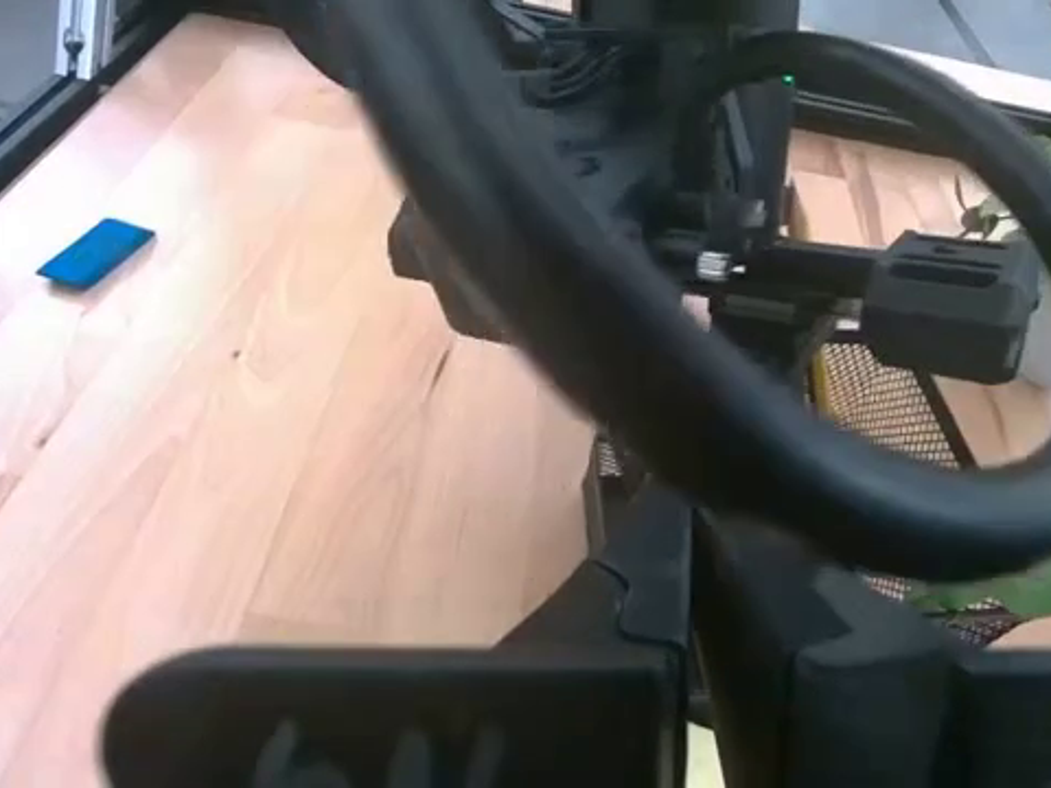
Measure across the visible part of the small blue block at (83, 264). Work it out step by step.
Actual size: about 4.5 cm
Endpoints: (55, 286), (133, 226)
Apparent size = sqrt((133 - 55)^2 + (286 - 226)^2) = 98 px
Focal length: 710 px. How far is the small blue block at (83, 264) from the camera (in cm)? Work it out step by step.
Depth = focal length * actual size / apparent size = 710 * 4.5 / 98 = 32.6 cm
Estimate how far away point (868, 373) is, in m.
0.240
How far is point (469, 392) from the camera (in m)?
0.319
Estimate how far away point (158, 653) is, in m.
0.228
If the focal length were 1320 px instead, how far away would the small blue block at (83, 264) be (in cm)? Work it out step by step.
Depth = focal length * actual size / apparent size = 1320 * 4.5 / 98 = 60.6 cm
